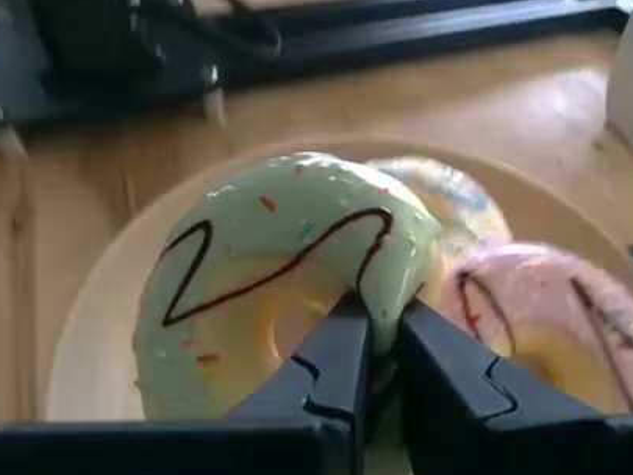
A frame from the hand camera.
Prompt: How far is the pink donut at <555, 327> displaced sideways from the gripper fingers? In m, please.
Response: 0.048m right.

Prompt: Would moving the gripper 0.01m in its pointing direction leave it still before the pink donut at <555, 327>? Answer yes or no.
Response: Yes.

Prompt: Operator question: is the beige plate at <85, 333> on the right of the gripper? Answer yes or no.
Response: No.

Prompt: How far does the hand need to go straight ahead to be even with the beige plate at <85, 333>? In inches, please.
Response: 1.6in.

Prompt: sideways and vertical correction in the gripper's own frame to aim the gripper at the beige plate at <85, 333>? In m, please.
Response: 0.091m left and 0.032m down.

